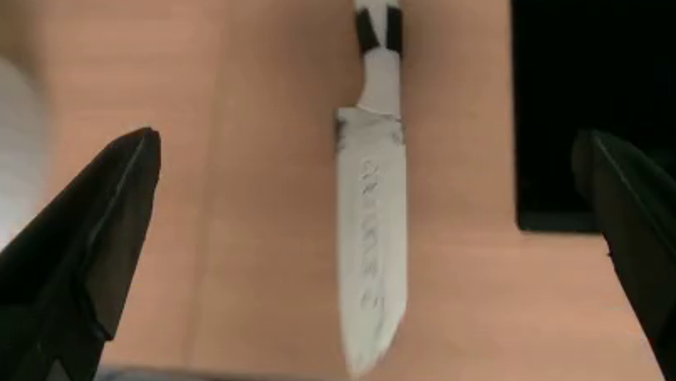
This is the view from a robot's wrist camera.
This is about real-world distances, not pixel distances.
From point x=245, y=183 to point x=478, y=153 it is 6.0in.
The distance between the camera and point x=49, y=121 comes out to 15.0in.
The camera depth at point x=193, y=208 is 14.1in.
From the viewpoint of this photo, point x=245, y=183 is 14.1in away.
The estimated depth of point x=244, y=22 from the camera is 15.3in.
Looking through the camera, point x=327, y=64 is about 14.8in away.
The distance between the lens and point x=478, y=153 is 13.9in.
The image puts point x=366, y=239 at a depth of 13.1in.
